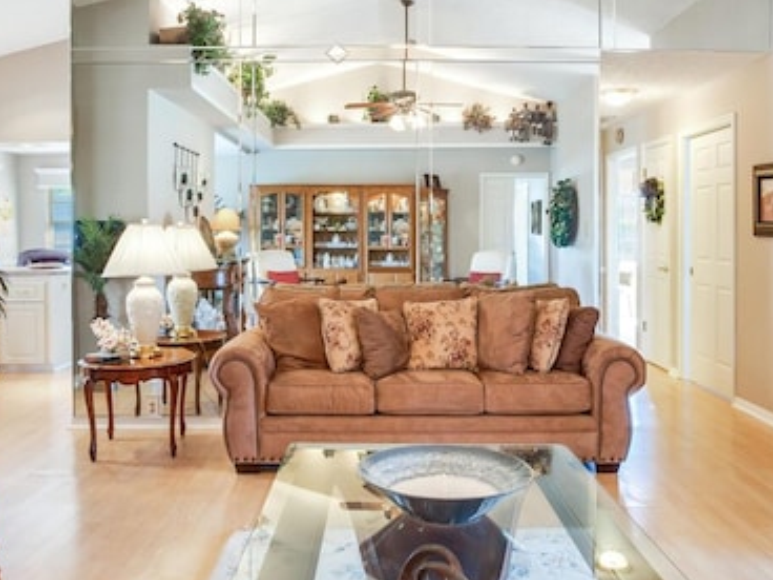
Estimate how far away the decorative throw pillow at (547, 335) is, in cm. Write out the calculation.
Edges: (555, 297), (545, 372)
Actual size ≈ 40.0 cm
Size in pixels = √((555 − 545)² + (372 − 297)²) = 76 px
Focal length ≈ 760 px
Distance from the camera = focal length × actual size ÷ size in pixels = 760 × 40.0 ÷ 76 = 400.0 cm
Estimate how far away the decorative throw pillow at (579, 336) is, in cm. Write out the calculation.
Edges: (588, 306), (568, 372)
Actual size ≈ 36.9 cm
Size in pixels = √((588 − 568)² + (372 − 306)²) = 69 px
Distance from the camera = focal length × actual size ÷ size in pixels = 760 × 36.9 ÷ 69 = 406.4 cm
